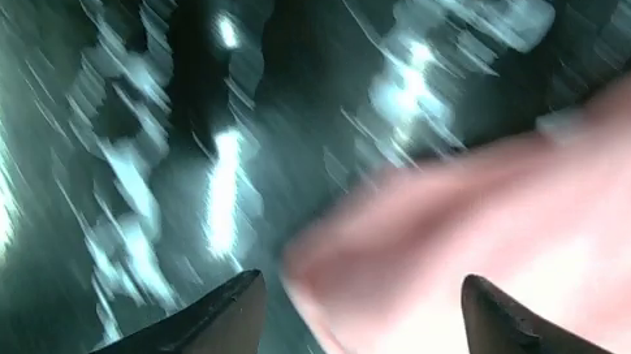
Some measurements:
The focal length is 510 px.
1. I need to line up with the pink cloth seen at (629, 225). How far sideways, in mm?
right by 117 mm
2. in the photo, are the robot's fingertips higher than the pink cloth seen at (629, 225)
no
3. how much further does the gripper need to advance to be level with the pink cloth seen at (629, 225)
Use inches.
roughly 2.4 in
